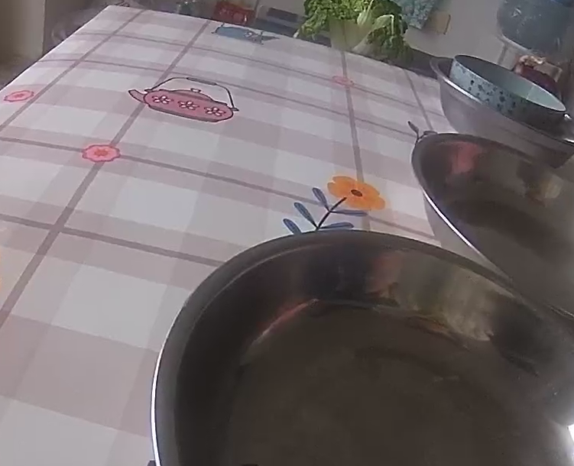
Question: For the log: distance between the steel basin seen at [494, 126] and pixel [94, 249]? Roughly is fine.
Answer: About 34 centimeters

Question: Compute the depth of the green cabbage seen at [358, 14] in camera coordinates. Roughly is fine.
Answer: About 74 centimeters

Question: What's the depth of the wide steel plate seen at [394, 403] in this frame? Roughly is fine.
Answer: About 19 centimeters

